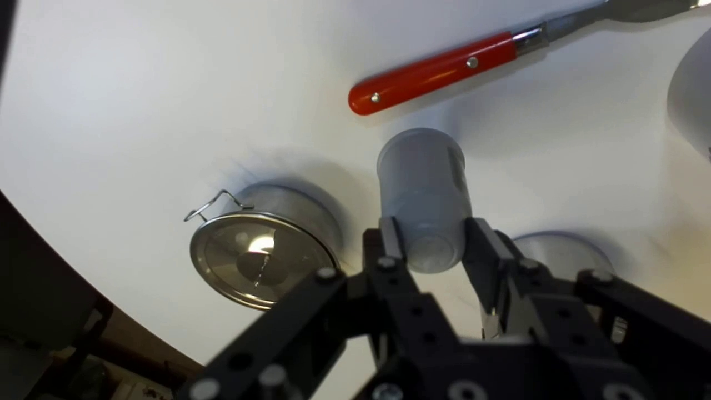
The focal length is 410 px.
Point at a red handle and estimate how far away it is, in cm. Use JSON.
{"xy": [423, 76], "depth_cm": 20.8}
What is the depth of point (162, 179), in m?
0.29
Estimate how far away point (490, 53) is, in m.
0.20
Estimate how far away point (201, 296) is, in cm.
37.4
